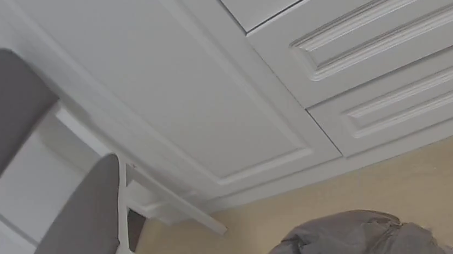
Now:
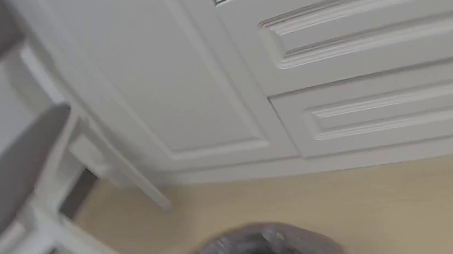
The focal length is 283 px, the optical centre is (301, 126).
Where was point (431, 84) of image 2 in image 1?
[451, 66]
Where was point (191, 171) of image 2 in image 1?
[239, 192]
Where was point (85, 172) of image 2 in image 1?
[133, 216]
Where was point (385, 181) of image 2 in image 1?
[425, 163]
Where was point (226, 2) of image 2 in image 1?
[255, 31]
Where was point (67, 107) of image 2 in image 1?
[115, 157]
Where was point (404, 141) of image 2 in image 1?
[436, 123]
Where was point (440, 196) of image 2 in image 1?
out of view
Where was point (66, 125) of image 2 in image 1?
[120, 174]
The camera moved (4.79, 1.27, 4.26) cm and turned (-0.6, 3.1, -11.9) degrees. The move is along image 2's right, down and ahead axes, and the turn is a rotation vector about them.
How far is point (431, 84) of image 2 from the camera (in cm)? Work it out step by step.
Same point in image 1: (451, 66)
Lens distortion: too large to triangulate
Estimated depth ≈ 44.2 cm
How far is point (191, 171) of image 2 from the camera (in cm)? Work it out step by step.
Same point in image 1: (239, 192)
Lens distortion: too large to triangulate
Estimated depth ≈ 75.3 cm
